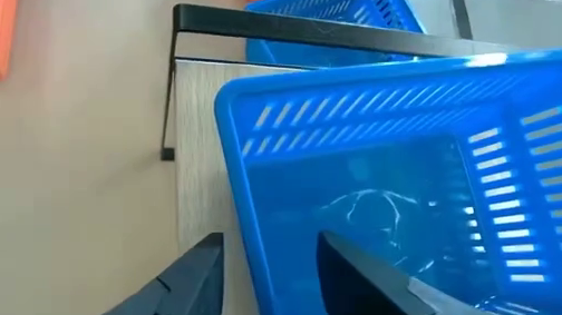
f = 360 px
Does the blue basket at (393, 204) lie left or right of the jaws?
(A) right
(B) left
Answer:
A
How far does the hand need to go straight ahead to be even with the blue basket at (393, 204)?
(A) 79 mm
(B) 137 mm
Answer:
A
